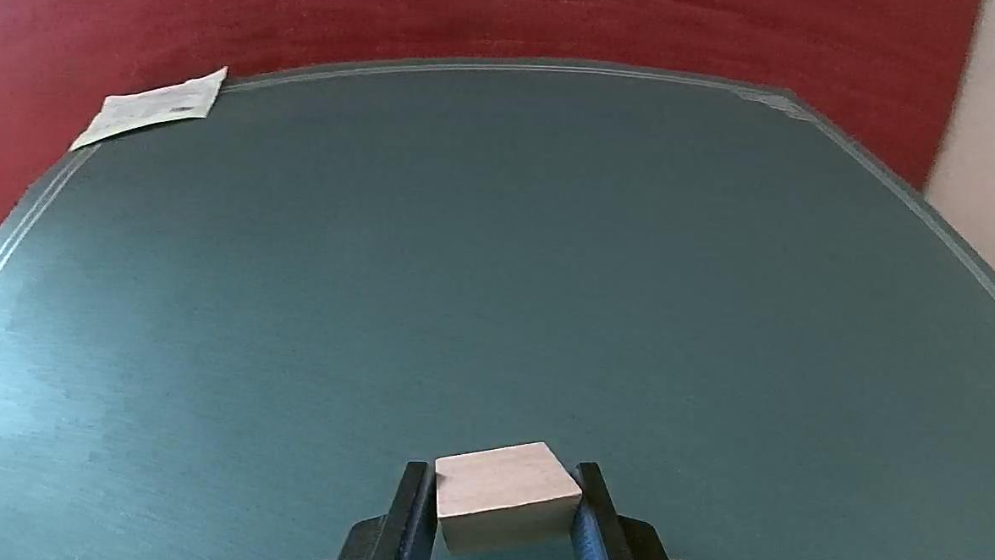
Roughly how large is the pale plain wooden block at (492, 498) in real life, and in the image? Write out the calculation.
Physical size ≈ 2.8 cm
Opposite edges: (437, 507), (578, 485)
Apparent size = sqrt((578 - 437)^2 + (507 - 485)^2) = 143 px
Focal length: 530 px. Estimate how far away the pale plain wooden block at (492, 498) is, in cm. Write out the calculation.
Distance from the camera = focal length * physical size / apparent size = 530 * 2.8 / 143 = 10.4 cm
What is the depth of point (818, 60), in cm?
50.8
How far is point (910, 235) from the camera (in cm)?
28.1
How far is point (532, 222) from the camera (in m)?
0.250
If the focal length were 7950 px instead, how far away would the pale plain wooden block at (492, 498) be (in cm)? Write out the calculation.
Distance from the camera = focal length * physical size / apparent size = 7950 * 2.8 / 143 = 155.7 cm
